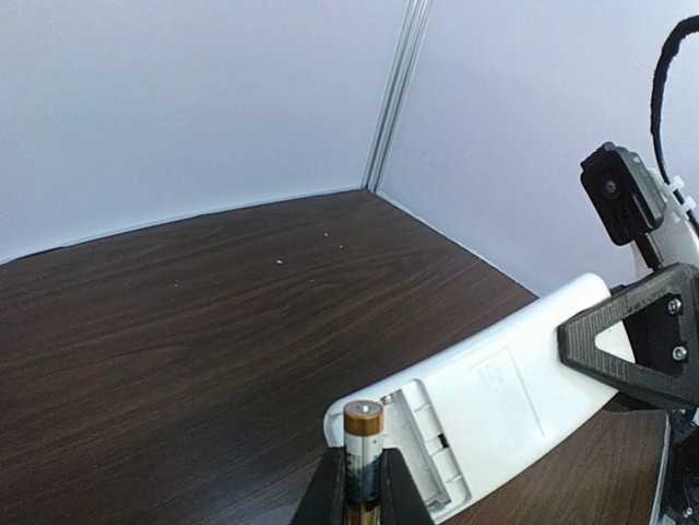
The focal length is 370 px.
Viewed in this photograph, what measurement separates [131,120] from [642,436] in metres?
0.786

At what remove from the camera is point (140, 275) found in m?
0.382

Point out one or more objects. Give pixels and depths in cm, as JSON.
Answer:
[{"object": "remote control", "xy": [524, 382], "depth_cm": 11.7}, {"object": "gold-brown battery", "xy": [364, 435], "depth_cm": 8.3}]

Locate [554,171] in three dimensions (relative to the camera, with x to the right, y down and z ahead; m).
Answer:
(0.334, -0.175, 0.552)

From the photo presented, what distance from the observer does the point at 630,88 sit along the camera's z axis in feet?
1.374

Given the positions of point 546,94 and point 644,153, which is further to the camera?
point 546,94

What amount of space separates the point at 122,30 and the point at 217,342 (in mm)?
405

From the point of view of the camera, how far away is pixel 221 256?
45.4 centimetres

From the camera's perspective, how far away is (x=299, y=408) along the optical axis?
29.8 cm

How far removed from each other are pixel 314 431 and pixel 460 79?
0.656 metres

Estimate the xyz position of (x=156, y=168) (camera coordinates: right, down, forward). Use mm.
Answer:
(-295, -152, 466)

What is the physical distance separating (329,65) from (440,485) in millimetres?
654

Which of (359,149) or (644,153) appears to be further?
(359,149)

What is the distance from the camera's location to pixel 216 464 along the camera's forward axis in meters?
0.235

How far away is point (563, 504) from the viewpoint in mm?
255

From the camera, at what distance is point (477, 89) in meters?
0.609

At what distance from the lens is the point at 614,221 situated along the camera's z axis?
0.172 m

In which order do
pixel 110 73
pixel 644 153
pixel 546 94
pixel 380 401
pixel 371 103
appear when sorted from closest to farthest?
pixel 380 401
pixel 110 73
pixel 644 153
pixel 546 94
pixel 371 103
